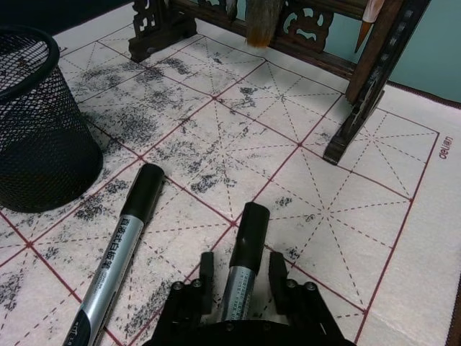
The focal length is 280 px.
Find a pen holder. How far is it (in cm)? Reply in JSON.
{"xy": [36, 130], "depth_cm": 17.1}
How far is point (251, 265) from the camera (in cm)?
17.5
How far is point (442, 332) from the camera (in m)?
0.166
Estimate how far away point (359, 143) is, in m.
0.264
